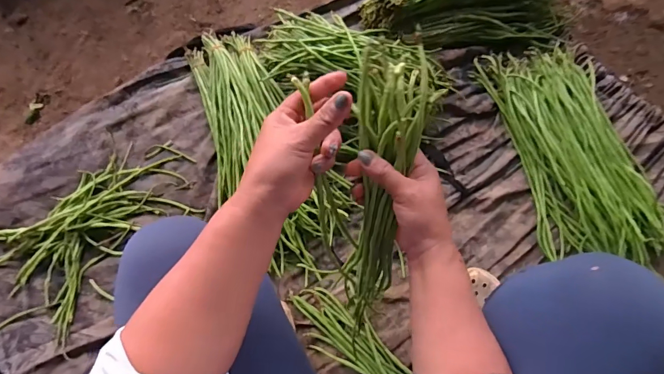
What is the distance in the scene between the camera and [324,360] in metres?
0.73

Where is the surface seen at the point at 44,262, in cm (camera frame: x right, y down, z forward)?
(-55.9, 14.8, 74.3)

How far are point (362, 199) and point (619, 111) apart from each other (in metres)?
0.76

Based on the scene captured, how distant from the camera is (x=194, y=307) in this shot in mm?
329

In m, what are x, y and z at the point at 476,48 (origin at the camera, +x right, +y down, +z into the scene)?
(0.334, -0.318, 0.871)

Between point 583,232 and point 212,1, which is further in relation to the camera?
point 212,1

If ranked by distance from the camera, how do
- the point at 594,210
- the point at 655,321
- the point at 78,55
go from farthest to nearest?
1. the point at 78,55
2. the point at 594,210
3. the point at 655,321

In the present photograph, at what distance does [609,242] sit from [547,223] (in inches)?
4.39

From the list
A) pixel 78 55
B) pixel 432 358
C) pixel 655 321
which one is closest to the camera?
pixel 655 321

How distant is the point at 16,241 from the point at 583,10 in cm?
134.4

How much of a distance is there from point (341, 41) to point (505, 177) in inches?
17.45

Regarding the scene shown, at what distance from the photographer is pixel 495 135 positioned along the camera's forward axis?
821mm

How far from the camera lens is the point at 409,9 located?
797 millimetres

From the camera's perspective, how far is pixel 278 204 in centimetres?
34.6

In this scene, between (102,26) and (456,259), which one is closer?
(456,259)

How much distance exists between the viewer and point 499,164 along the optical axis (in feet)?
2.65

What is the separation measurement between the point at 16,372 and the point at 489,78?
110.9 centimetres

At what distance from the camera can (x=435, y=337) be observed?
361mm

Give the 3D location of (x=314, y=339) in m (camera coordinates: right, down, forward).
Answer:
(-0.034, 0.299, 0.734)

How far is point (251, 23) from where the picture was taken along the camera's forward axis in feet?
3.04

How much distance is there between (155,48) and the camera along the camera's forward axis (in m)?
0.93

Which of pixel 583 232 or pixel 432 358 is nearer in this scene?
pixel 432 358

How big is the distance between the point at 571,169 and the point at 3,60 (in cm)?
130.3
